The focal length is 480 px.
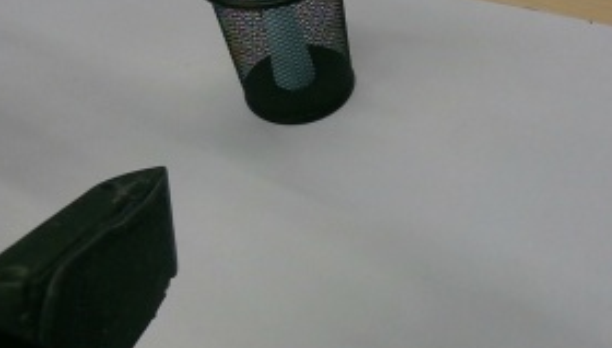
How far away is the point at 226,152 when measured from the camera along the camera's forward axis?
33.1 centimetres

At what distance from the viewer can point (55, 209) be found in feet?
1.068

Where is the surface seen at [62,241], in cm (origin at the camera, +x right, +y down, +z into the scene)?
(-3.2, 0.9, 6.7)

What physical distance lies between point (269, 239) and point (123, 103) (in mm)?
180

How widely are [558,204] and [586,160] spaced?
40mm

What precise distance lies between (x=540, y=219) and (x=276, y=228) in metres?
0.153

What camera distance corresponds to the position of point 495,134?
299 mm

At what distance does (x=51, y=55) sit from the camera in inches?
17.24

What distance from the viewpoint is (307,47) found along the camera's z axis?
0.950 ft

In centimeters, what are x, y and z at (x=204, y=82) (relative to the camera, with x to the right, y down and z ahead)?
(-7.8, -7.2, 38.2)

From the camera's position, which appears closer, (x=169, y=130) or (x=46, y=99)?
(x=169, y=130)

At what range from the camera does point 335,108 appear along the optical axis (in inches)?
13.24

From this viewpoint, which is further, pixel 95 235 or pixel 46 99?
pixel 46 99

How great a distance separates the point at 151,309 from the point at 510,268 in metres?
0.212

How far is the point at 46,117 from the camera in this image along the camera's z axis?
38.6 cm

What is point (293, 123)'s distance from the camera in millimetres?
334

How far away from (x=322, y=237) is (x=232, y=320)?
2.55 inches

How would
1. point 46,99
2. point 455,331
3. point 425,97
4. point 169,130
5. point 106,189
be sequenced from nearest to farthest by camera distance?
point 106,189 → point 455,331 → point 425,97 → point 169,130 → point 46,99

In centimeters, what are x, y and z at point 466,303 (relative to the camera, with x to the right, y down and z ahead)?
(8.2, 6.6, 23.8)

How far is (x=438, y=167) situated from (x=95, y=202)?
24.4 centimetres

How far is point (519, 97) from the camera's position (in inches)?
12.39

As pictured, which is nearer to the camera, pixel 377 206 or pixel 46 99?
pixel 377 206

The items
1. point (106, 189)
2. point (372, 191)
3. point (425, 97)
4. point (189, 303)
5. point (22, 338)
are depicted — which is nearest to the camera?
point (22, 338)
